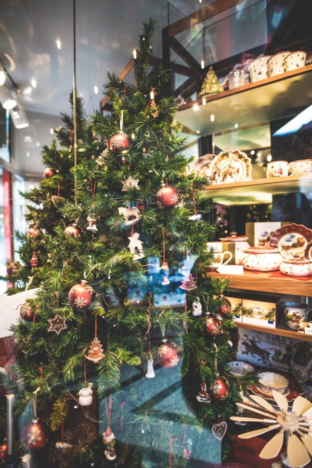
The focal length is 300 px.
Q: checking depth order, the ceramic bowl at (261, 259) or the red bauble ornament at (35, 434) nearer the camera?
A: red bauble ornament
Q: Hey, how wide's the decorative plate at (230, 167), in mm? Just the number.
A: 178
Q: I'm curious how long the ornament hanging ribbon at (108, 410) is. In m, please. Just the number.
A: 0.100
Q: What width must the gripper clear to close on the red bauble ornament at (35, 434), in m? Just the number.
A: 0.072
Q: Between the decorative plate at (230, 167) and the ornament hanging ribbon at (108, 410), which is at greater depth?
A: decorative plate
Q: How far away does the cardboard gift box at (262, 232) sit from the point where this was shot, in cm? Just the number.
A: 128.9
